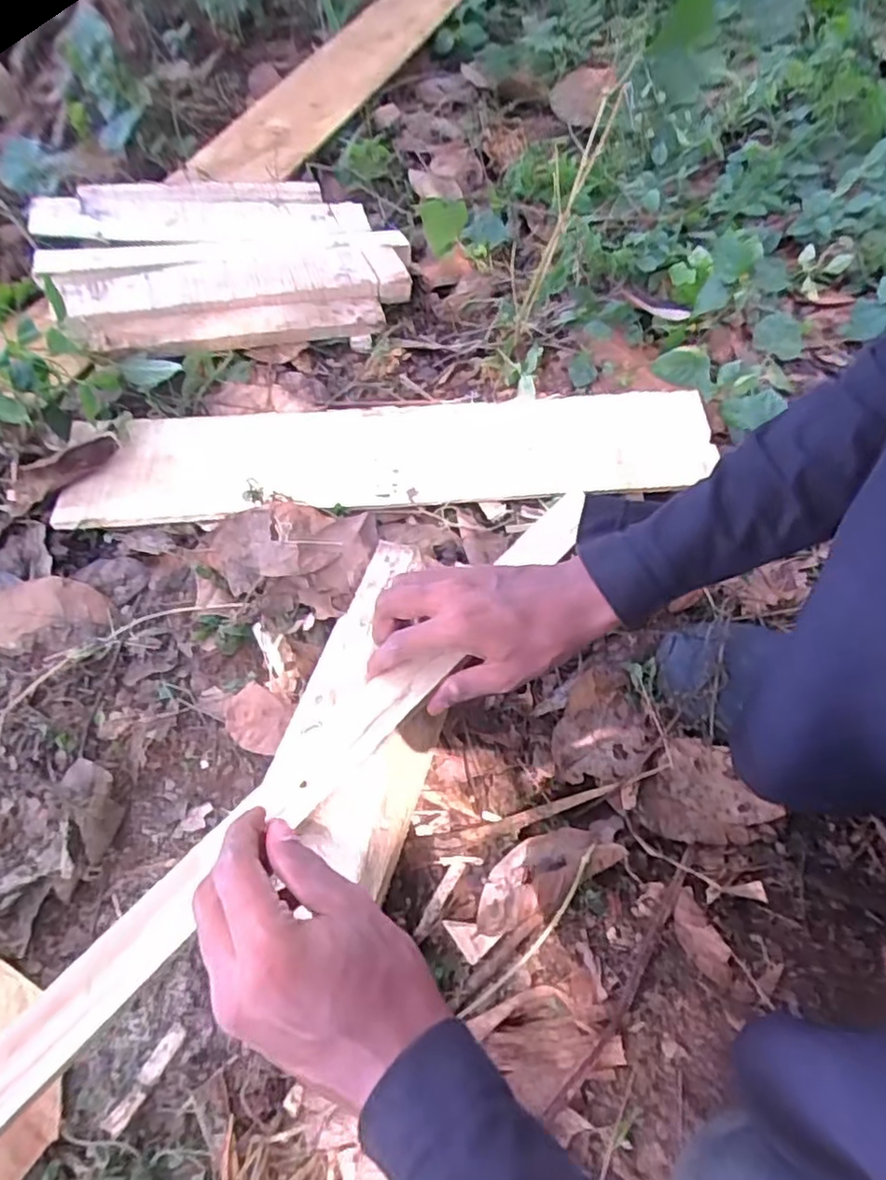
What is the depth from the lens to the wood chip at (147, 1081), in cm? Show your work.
Edge pixels: (184, 1027), (106, 1134)
True span across the view ~ 7.6 cm
Span in pixels = sqrt((184 - 106)**2 + (1134 - 1027)**2) = 132 px
Focal length ~ 660 px
Depth = focal length * true span / span in pixels = 660 * 7.6 / 132 = 38.0 cm
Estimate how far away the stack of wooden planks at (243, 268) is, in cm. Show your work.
Edge pixels: (33, 268), (408, 268)
True span across the view ~ 39.9 cm
Span in pixels = 408 - 33 = 375 px
Depth = focal length * true span / span in pixels = 660 * 39.9 / 375 = 70.2 cm
